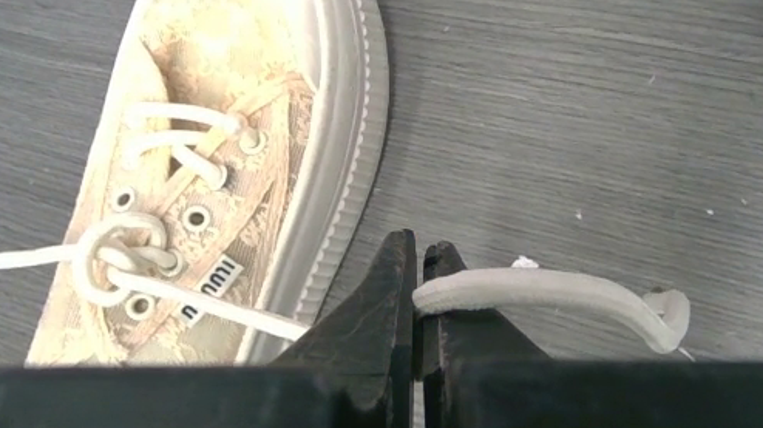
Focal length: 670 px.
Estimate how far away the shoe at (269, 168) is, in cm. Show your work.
True size ≈ 9.8 cm
Endpoints: (101, 117), (366, 197)
Size in pixels = √((366 − 101)² + (197 − 117)²) = 277 px
Depth = focal length × true size / size in pixels = 670 × 9.8 / 277 = 23.7 cm
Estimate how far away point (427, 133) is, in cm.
25.9
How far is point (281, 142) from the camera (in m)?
0.224
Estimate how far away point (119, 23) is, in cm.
29.8
